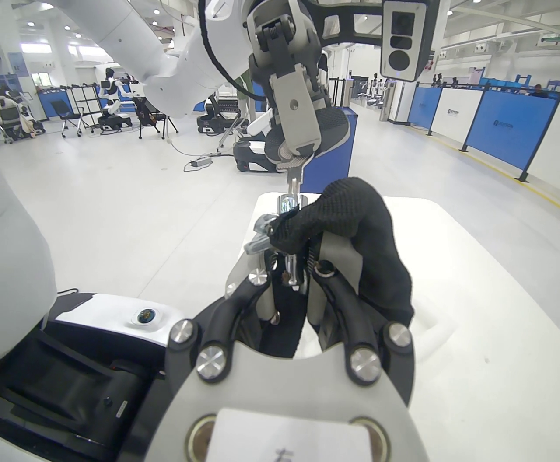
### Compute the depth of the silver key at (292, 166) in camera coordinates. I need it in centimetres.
13.5 cm

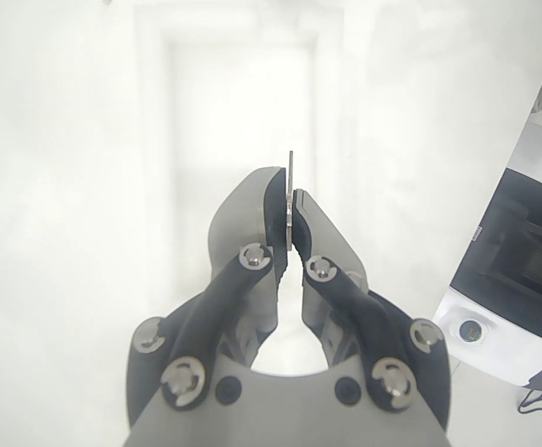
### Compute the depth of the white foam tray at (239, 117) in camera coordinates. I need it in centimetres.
25.6 cm

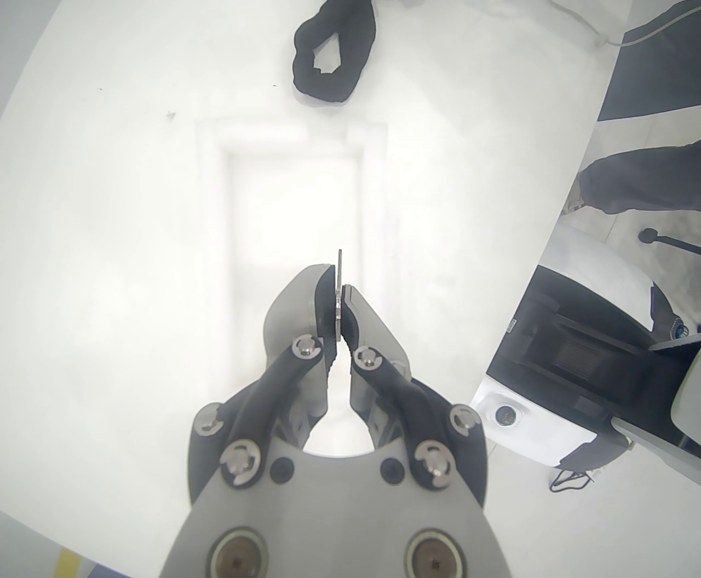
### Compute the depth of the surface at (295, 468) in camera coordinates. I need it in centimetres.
6.0 cm

